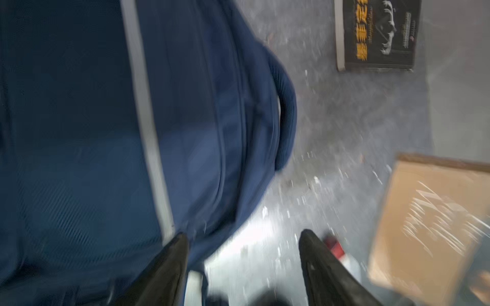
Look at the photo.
Looking at the gripper, you'd find the black book at (376, 26) off to the right in this shot.
To reach the bag at (147, 139), the black book at (376, 26) would have to move horizontally in the image, toward the left.
Pushing the black book at (376, 26) to the bag at (147, 139) moves it, in depth from the camera, closer
